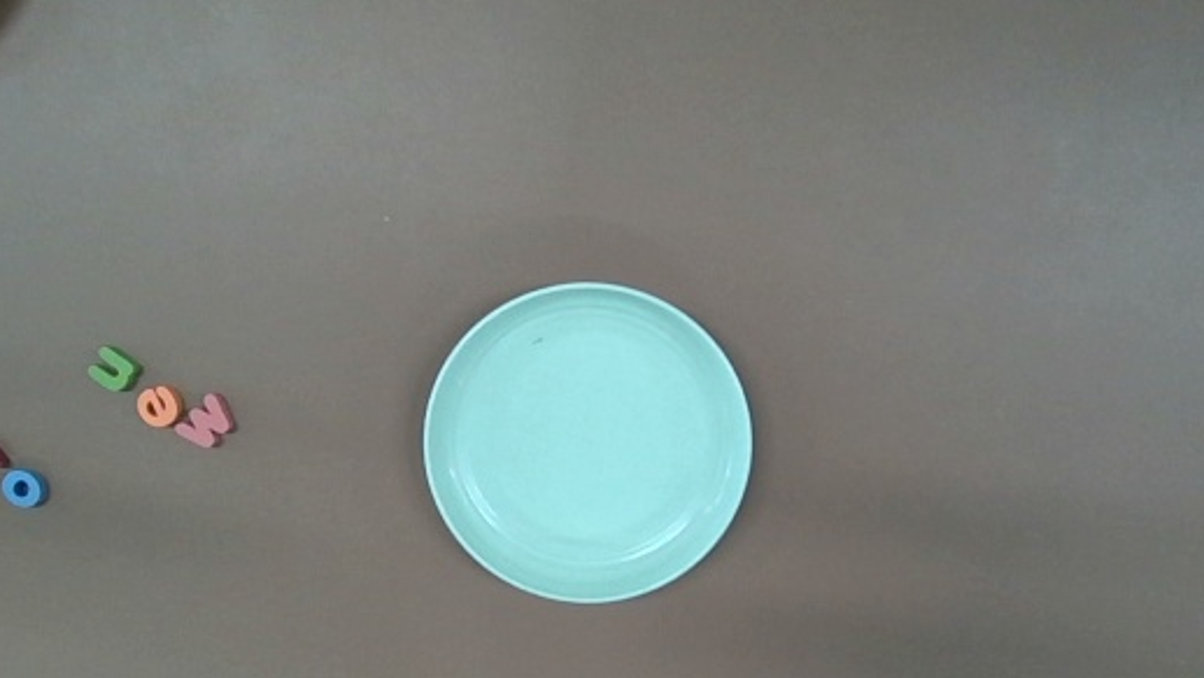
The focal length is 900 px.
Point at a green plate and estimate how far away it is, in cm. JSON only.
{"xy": [585, 443], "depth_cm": 56.7}
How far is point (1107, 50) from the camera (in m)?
0.51
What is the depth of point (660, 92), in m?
0.52
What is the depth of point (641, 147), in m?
0.53
